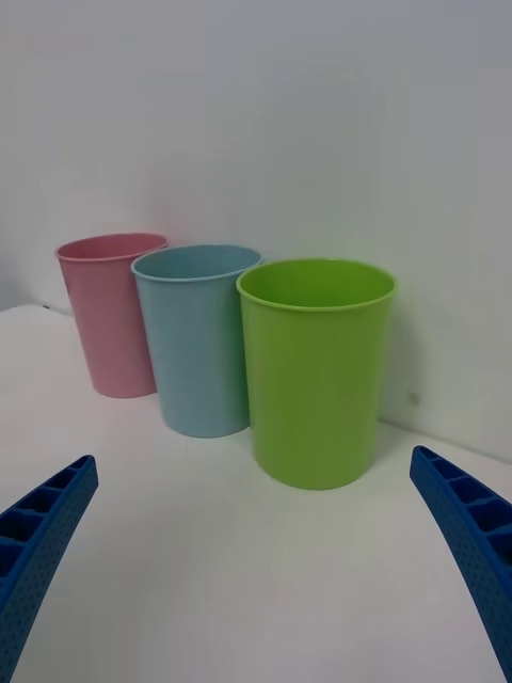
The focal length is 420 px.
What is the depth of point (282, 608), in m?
0.353
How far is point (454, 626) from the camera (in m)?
0.335
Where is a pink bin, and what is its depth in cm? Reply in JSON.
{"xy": [106, 314], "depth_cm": 58.7}
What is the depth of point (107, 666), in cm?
31.9
